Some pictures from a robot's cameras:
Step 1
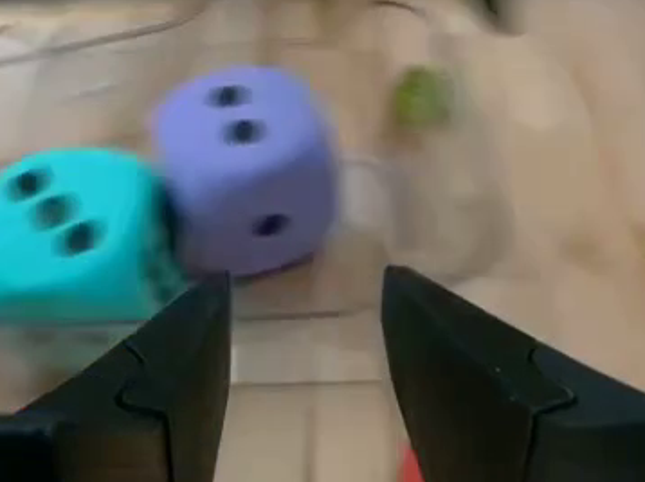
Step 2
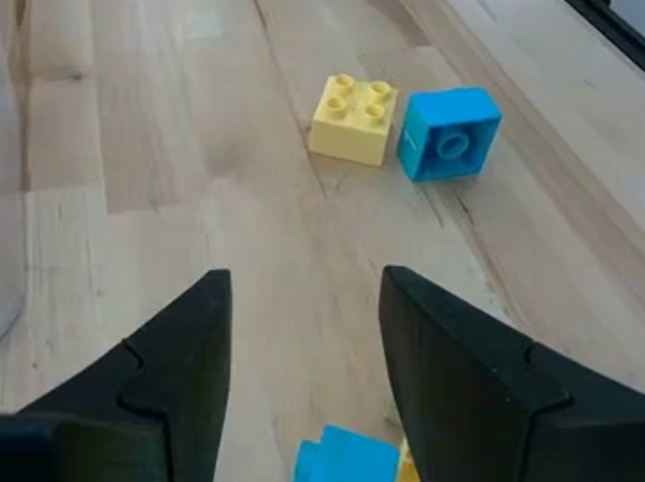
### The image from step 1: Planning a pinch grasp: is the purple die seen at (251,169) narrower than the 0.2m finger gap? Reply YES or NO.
YES

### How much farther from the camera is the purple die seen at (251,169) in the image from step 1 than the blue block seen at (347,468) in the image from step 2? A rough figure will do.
0.12m

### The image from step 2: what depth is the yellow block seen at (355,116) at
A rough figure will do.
0.24m

